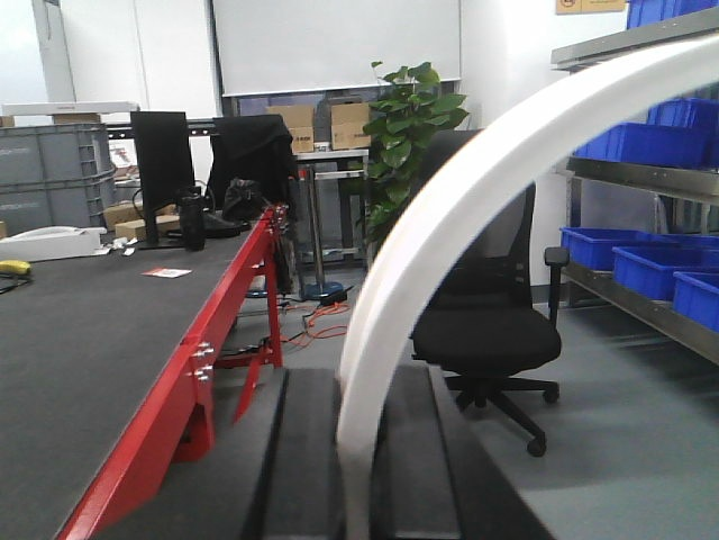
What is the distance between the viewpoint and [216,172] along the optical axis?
8.649 ft

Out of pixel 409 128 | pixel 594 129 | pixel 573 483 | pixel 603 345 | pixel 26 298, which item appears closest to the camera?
pixel 594 129

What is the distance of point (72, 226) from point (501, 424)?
185.9 centimetres

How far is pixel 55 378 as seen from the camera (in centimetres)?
94.6

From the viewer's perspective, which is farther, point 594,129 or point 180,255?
point 180,255

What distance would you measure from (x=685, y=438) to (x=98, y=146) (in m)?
2.491

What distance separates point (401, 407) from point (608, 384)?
8.360 feet

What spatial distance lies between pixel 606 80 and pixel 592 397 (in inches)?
96.35

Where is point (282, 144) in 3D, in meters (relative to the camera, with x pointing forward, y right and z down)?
(2.597, -0.314, -0.479)

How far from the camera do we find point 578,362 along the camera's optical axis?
8.329ft

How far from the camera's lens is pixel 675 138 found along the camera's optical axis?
236.2 cm

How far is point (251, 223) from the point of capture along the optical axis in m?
2.261

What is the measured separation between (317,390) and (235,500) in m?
0.028

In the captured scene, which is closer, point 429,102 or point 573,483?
point 573,483

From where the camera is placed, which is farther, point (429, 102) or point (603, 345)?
point (429, 102)

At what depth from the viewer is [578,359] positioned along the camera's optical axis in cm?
257.6

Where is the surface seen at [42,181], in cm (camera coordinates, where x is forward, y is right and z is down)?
(220.0, -121.4, -25.7)

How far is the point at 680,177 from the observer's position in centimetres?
203.4

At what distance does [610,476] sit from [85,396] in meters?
1.617

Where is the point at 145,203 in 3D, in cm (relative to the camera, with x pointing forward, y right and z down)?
(168.7, -62.0, -13.3)

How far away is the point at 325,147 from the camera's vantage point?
3.732 metres

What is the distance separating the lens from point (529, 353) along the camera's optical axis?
5.881ft

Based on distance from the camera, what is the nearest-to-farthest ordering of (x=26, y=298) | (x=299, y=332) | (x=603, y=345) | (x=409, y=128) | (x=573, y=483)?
(x=26, y=298) → (x=573, y=483) → (x=603, y=345) → (x=299, y=332) → (x=409, y=128)
